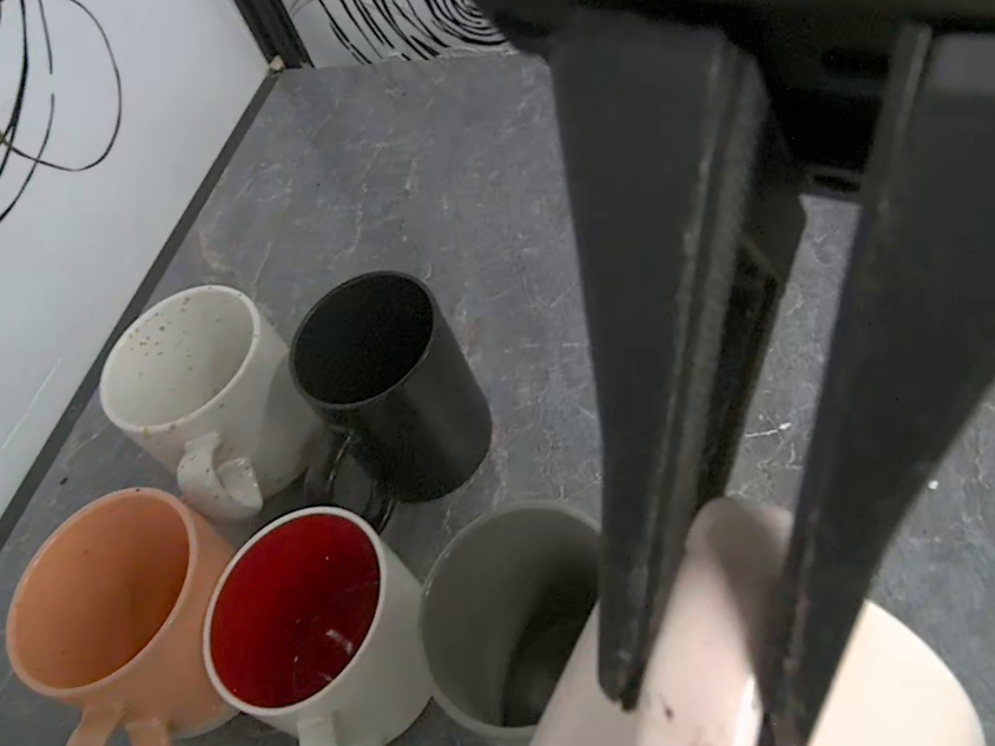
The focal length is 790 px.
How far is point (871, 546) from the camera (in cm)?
8.3
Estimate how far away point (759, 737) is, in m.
0.09
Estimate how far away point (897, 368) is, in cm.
7.8
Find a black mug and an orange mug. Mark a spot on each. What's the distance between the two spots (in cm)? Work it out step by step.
Black mug: at (377, 360), depth ≈ 44.0 cm
Orange mug: at (110, 600), depth ≈ 39.1 cm
Offset in the image plane ≈ 16.3 cm
Depth offset = 44.0 - 39.1 = 4.9 cm
Distance = √(offset in the image plane² + depth offset²) = √(16.3² + 4.9²) = 17.0 cm
